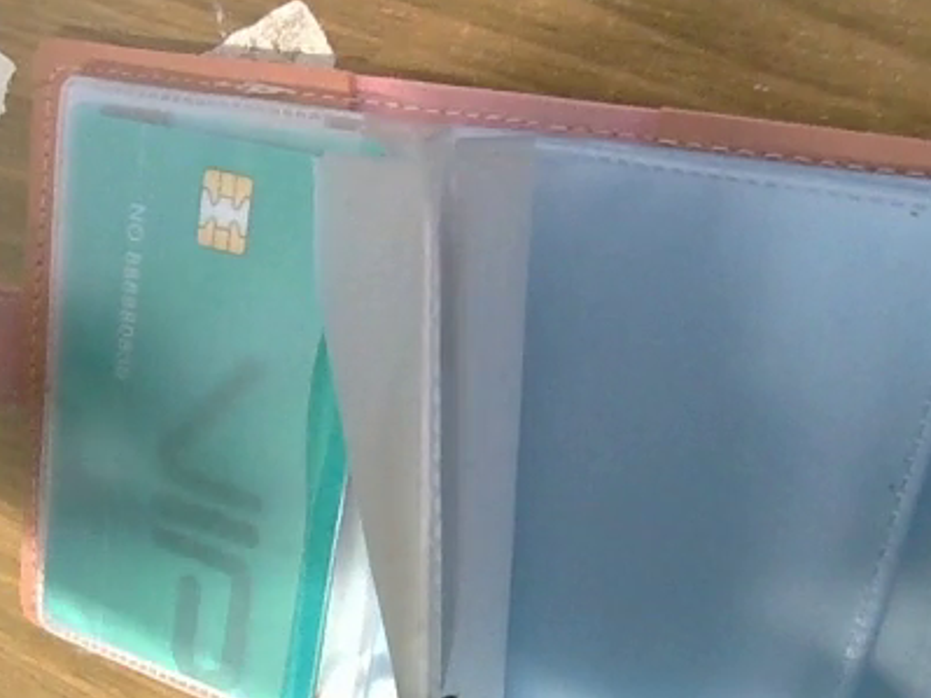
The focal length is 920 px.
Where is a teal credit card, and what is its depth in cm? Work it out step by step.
Position in the image: (192, 491)
Opposite edges: (182, 674), (212, 128)
Span in the image = √((212 - 182)² + (674 - 128)²) = 547 px
True span ≈ 8.5 cm
Distance = focal length × true span / span in the image = 920 × 8.5 / 547 = 14.3 cm
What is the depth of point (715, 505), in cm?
10.9
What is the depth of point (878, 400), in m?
0.100
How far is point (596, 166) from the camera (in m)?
0.109
